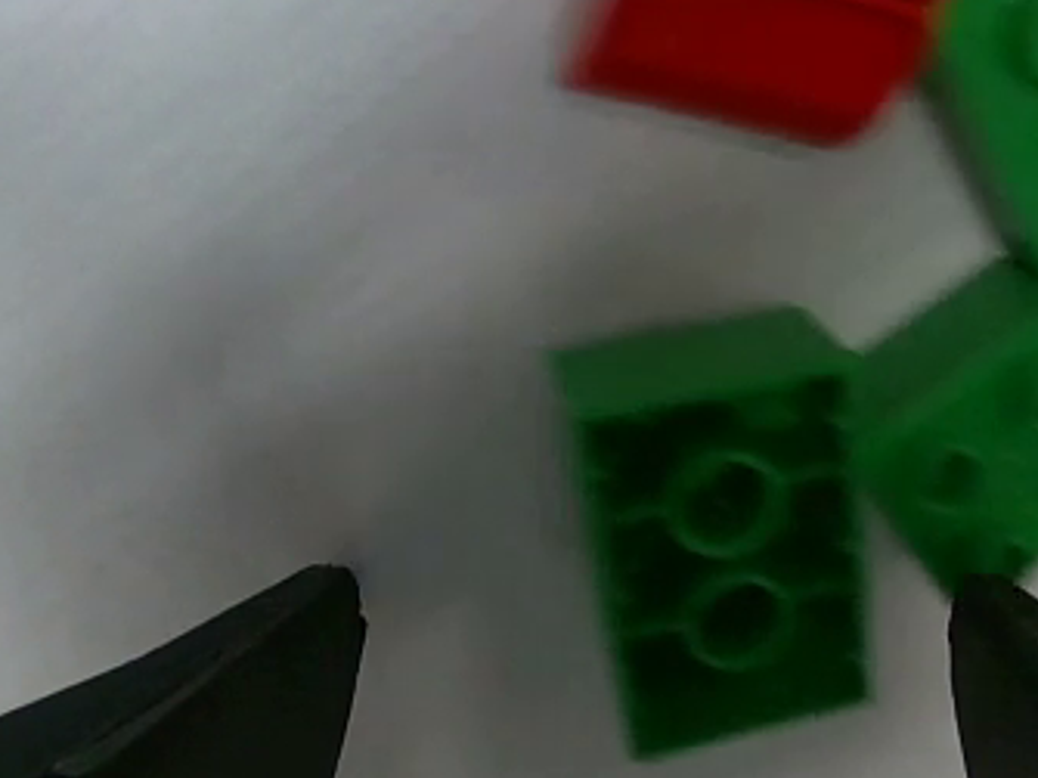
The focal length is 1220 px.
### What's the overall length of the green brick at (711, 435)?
around 5.0 cm

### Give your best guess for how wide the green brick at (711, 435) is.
around 3.1 cm

